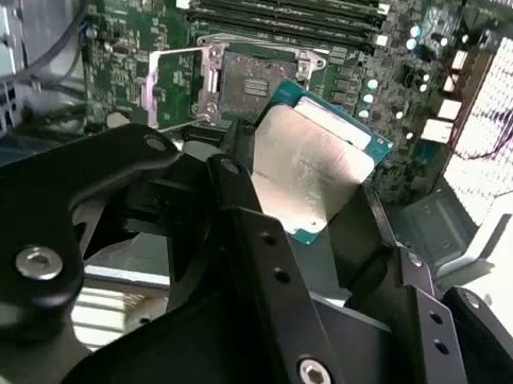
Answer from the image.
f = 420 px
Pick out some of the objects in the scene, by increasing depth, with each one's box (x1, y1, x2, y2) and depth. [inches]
black RAM module: [187, 7, 373, 53], 12.7 in
black cable: [36, 33, 86, 84], 14.4 in
black cable: [39, 81, 86, 101], 14.6 in
black cable: [15, 104, 87, 134], 15.0 in

